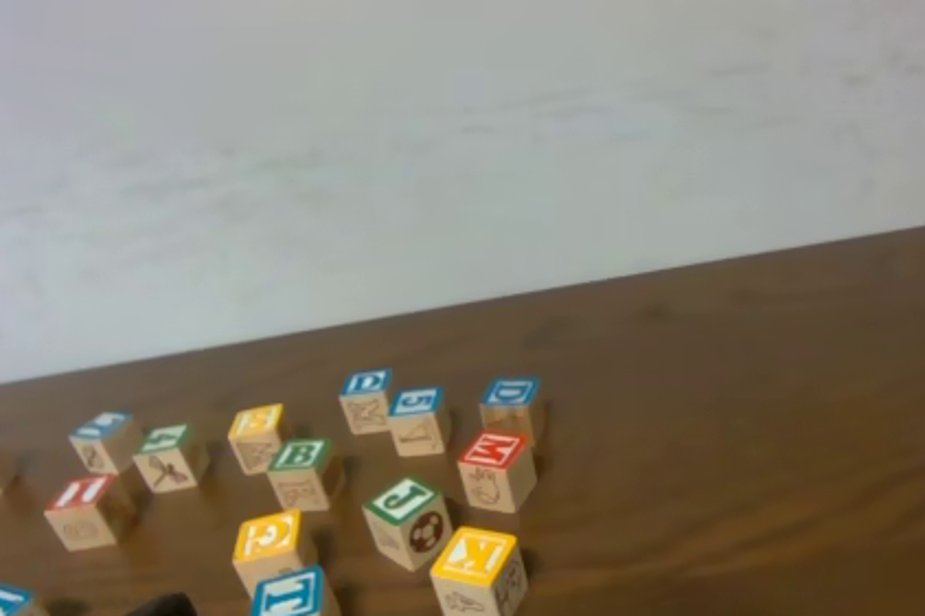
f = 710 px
Question: For my lab report, what is the width of the yellow-faced cube near (x=259, y=428)? Answer in cm. Leave out the unit.
Answer: 3.1

Question: Depth of the block near (x=478, y=568) from the viewer? Answer in cm. Leave out the unit.
Answer: 30.2

Question: How far away from the viewer does the yellow-faced cube near (x=259, y=428) sit? Answer in cm. Leave out the unit.
Answer: 43.3

